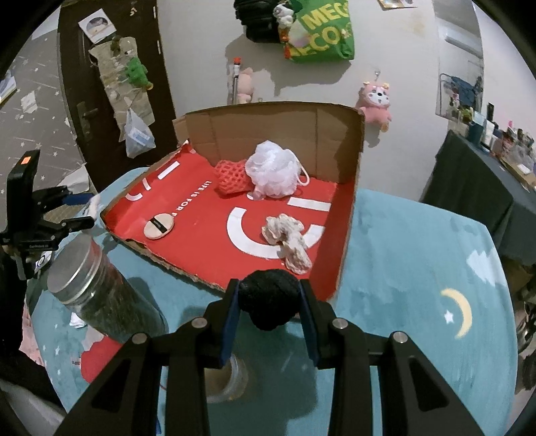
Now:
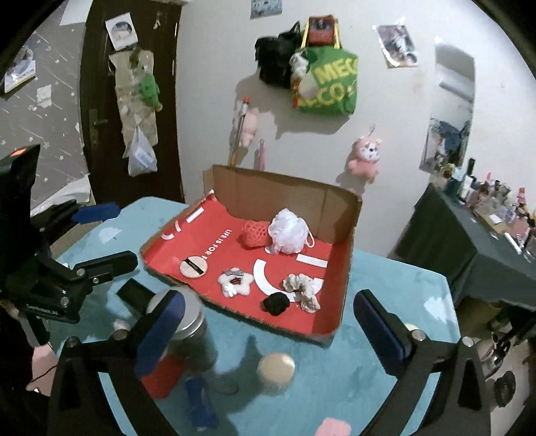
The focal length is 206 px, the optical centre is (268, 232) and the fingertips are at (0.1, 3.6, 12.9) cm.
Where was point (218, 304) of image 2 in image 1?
[174, 266]
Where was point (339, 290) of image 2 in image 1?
[341, 237]
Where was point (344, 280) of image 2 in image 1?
[347, 222]
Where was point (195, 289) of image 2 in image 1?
[155, 251]
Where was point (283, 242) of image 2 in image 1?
[264, 180]
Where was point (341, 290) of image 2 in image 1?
[343, 236]
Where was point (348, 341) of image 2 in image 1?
[362, 317]
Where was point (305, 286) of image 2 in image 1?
[289, 233]
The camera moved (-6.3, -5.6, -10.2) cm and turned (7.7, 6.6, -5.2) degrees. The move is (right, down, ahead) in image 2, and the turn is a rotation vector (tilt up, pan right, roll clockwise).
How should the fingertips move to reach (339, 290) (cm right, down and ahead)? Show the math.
In image 1: (341, 237)
Lens distortion: too large to triangulate
Depth ≈ 31.3 cm
Right of the camera ≈ 11.5 cm
Down from the camera ≈ 9.4 cm
Offset = (right, down, depth) - fingertips = (11.5, 9.4, 31.3) - (0.1, 3.6, 12.9) = (11.4, 5.8, 18.4) cm
Would the fingertips close on that exact spot? no
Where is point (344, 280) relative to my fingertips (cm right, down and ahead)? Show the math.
In image 1: (347, 222)
Lens distortion: too large to triangulate
Depth ≈ 29.4 cm
Right of the camera ≈ 11.7 cm
Down from the camera ≈ 7.3 cm
Offset = (right, down, depth) - fingertips = (11.7, 7.3, 29.4) - (0.1, 3.6, 12.9) = (11.6, 3.7, 16.5) cm
Would the fingertips close on that exact spot? no
